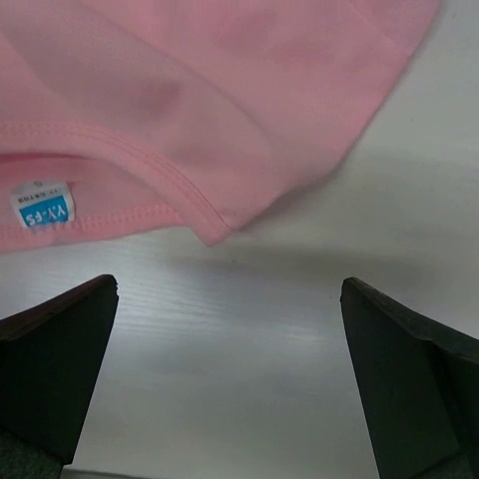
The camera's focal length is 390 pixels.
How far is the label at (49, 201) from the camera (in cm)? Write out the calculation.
True span ~ 3.1 cm
Endpoints: (14, 208), (71, 197)
Apparent span = sqrt((71 - 14)**2 + (208 - 197)**2) = 58 px
Distance from the camera = focal length * true span / apparent span = 390 * 3.1 / 58 = 20.8 cm
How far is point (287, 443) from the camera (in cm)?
22.1
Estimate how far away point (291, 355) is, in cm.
21.1
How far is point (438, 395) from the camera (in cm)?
7.6
